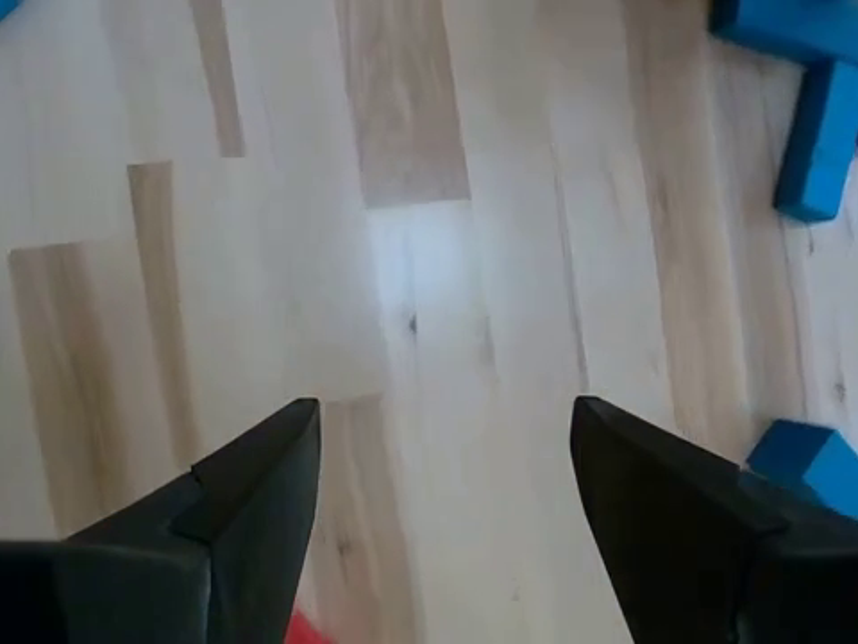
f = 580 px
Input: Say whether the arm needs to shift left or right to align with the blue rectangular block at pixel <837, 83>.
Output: right
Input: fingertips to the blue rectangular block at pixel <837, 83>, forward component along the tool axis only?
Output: 20.5 cm
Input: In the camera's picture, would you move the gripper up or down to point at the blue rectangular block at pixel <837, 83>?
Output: up
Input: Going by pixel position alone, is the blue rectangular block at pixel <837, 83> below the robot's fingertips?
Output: no
